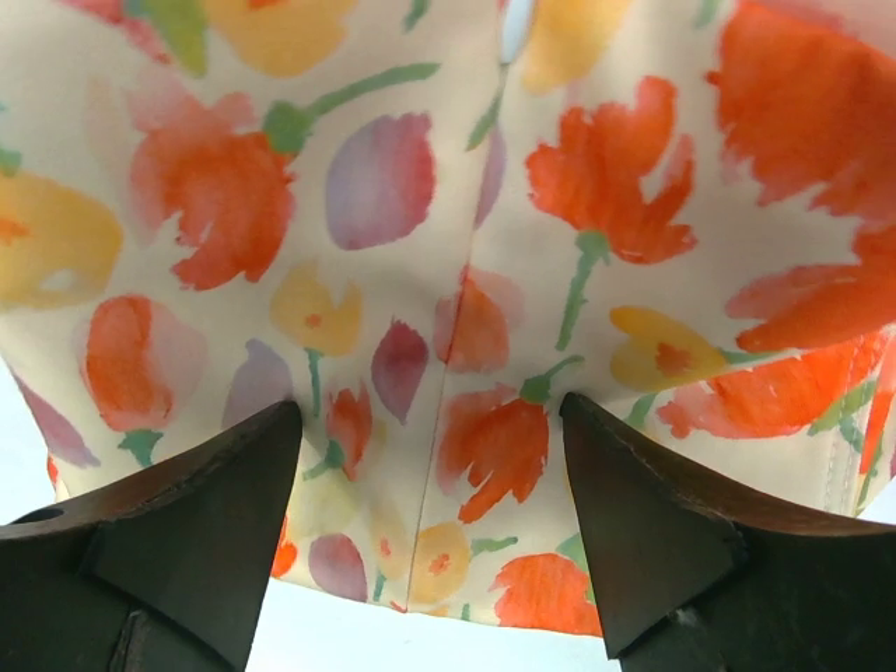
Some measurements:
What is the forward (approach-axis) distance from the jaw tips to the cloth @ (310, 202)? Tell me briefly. About 0.9 inches, forward only.
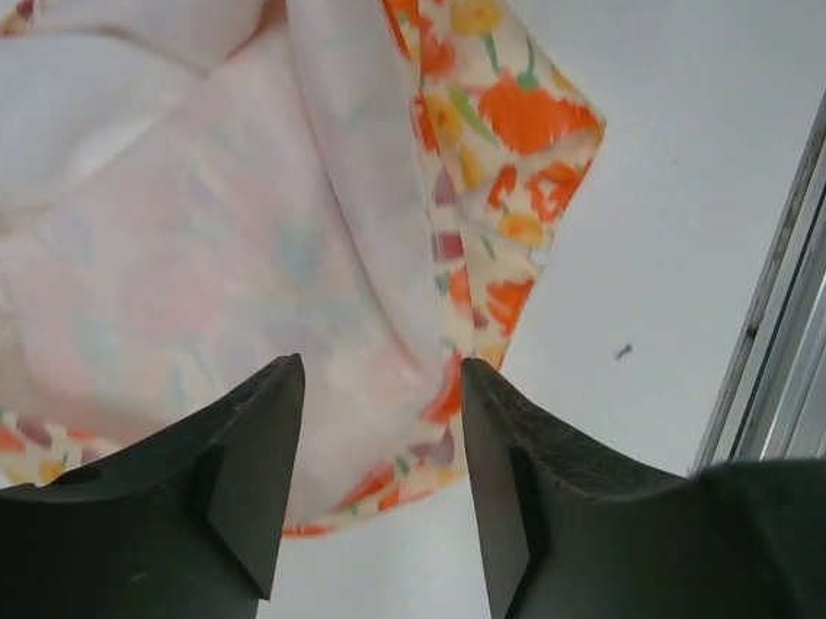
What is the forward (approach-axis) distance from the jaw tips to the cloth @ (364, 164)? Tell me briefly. About 4.7 inches, forward only.
